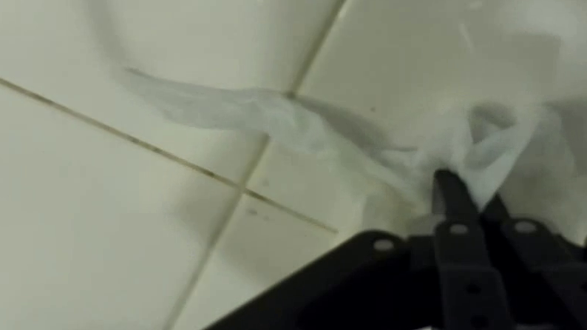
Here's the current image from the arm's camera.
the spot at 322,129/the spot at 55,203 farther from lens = The spot at 55,203.
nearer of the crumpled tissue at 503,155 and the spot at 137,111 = The crumpled tissue at 503,155.
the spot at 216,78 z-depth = 0.170 m.
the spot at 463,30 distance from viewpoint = 0.153 m.
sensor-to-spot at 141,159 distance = 0.187 m.
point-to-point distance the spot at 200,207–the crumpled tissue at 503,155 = 0.103 m.
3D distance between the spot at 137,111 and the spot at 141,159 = 0.017 m.
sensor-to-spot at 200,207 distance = 0.194 m.
